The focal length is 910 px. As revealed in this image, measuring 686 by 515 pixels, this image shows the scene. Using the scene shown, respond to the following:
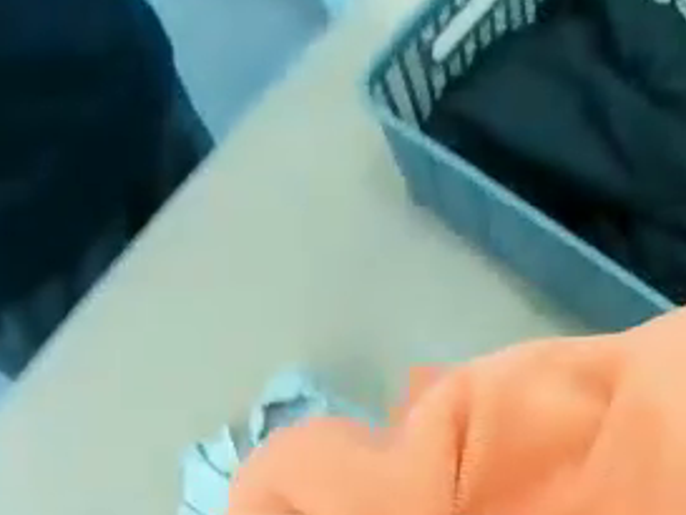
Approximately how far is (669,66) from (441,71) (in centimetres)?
14.8

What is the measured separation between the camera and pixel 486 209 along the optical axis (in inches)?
20.44

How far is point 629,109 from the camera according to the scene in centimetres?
48.8

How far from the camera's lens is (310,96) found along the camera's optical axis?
66.5cm

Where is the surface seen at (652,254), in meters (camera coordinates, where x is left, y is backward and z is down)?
(-0.166, -0.471, -0.002)

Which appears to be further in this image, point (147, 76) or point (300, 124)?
point (147, 76)

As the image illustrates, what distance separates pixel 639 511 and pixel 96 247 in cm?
72.5

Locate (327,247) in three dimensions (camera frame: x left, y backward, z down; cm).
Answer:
(1.0, -61.9, -0.7)

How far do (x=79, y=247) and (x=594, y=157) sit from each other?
0.479 metres

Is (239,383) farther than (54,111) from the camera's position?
No

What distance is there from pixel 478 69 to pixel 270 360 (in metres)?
0.231

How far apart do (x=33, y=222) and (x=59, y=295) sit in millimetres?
98

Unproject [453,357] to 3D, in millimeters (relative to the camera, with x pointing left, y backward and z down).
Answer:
(-70, -575, 64)

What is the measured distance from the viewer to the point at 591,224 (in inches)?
20.51

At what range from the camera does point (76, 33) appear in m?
0.657

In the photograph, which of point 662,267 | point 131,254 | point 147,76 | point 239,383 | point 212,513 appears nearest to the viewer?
point 662,267

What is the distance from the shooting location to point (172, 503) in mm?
574

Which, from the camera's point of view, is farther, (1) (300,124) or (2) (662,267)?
(1) (300,124)

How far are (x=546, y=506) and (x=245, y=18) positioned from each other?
178.6 centimetres

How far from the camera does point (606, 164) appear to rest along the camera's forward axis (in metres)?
0.486

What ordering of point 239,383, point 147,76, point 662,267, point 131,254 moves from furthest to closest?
point 147,76 > point 131,254 > point 239,383 > point 662,267

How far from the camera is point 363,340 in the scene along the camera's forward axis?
59.1cm

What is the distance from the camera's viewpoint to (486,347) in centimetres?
57.3
